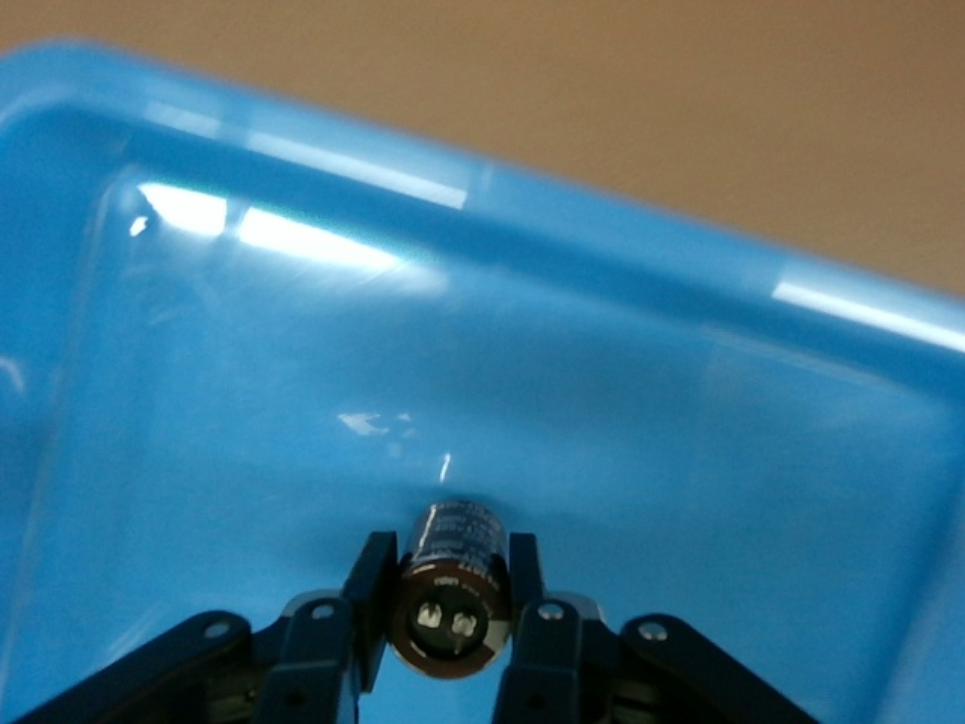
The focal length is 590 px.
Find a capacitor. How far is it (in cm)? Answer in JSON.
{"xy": [450, 610], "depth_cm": 13.7}
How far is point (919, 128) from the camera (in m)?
0.173
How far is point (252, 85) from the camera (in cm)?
16.9
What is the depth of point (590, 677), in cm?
10.6
